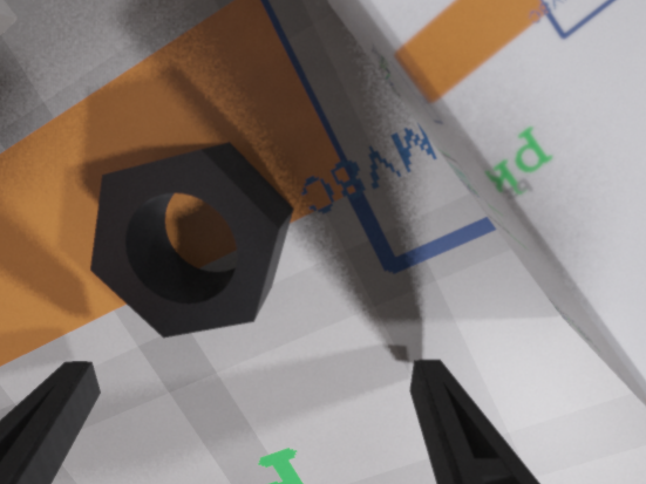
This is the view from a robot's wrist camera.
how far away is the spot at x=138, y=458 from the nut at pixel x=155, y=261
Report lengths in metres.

roughly 0.062 metres

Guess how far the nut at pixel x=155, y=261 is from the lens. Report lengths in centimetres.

roughly 8.8 centimetres

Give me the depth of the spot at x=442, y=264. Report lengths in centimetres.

roughly 9.3 centimetres

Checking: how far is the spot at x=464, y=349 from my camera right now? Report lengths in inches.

roughly 3.8 inches

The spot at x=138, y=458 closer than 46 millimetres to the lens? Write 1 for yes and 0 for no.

0

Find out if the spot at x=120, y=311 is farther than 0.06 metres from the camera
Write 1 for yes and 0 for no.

1

